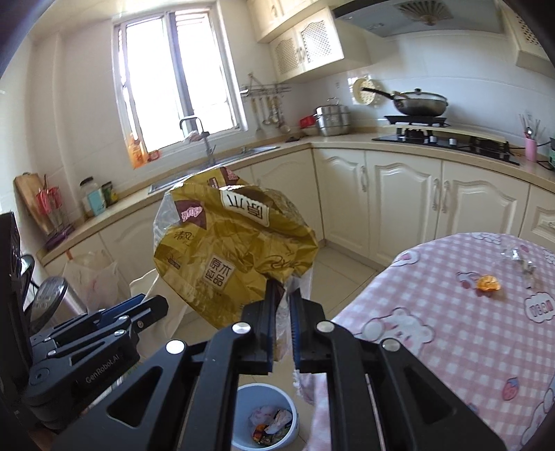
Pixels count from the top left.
camera proximity the crumpled gold plastic wrapper seen at x=232, y=249 vs the light blue trash bin seen at x=267, y=416 = the crumpled gold plastic wrapper
relative depth the wok seen at x=419, y=103 wrt the pink checked tablecloth seen at x=451, y=330 = 55.9 cm
range to pixel x=252, y=103 = 148.8 cm
